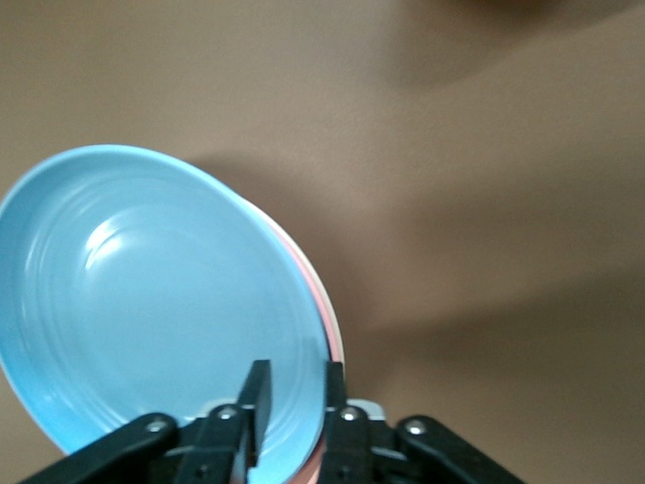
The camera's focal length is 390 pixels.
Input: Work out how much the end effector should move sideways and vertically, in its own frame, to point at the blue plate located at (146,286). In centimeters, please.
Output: It's 8.9 centimeters to the left and 2.9 centimeters up.
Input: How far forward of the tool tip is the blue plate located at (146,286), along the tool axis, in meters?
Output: 0.060 meters.
